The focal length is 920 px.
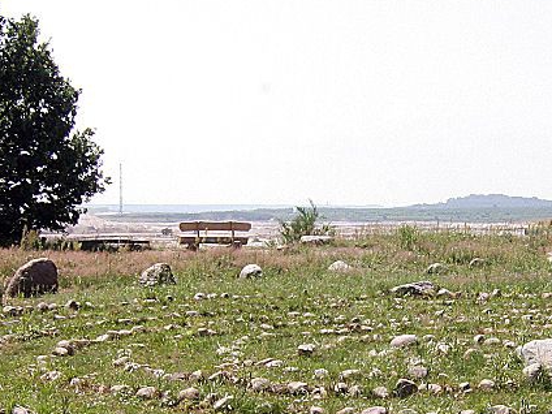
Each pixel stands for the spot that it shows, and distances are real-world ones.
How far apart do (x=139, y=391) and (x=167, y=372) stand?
3.17 ft

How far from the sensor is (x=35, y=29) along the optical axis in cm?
3433

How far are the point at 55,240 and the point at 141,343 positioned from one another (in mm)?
15064

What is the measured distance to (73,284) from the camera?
18.0 m

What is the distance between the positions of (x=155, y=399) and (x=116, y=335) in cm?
359

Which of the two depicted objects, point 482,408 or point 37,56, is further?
point 37,56

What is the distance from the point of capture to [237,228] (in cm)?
2837

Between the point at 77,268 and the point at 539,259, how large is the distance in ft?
32.9

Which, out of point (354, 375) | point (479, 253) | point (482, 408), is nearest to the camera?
point (482, 408)

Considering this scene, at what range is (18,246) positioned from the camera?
80.4 ft

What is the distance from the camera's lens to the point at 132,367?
1011cm

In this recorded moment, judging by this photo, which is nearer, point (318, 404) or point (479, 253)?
point (318, 404)

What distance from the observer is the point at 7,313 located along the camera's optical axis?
47.4 ft

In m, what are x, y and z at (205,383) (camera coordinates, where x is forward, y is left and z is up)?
(9.37, 0.71, -1.80)

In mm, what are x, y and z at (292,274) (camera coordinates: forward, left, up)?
(18616, -355, -1370)

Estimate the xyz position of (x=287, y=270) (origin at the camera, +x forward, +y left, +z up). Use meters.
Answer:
(19.14, -0.26, -1.33)

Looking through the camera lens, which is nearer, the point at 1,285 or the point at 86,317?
the point at 86,317

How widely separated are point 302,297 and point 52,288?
494 centimetres

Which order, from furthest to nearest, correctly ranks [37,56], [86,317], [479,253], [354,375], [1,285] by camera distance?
[37,56] > [479,253] > [1,285] > [86,317] > [354,375]

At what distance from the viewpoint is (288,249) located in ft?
73.7

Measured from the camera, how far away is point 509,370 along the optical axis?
9.42 metres

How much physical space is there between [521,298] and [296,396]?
7265 mm

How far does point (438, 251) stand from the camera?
21.8 metres
